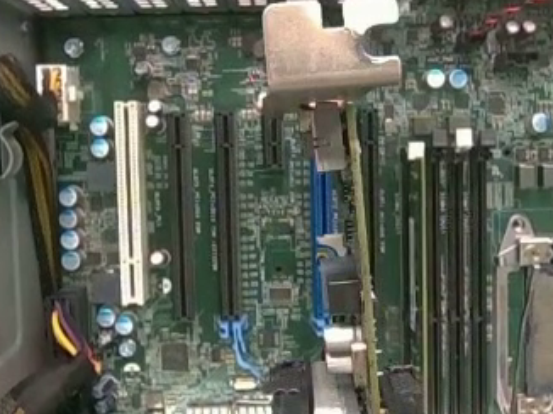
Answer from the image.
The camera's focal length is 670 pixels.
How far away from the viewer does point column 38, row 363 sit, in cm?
about 28.6 cm
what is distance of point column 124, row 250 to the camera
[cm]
about 28.1 cm
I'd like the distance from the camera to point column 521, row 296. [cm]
about 29.4 cm
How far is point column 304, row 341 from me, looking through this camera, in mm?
about 298 mm
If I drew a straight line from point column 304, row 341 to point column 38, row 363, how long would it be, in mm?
about 113 mm
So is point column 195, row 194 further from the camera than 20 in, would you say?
no
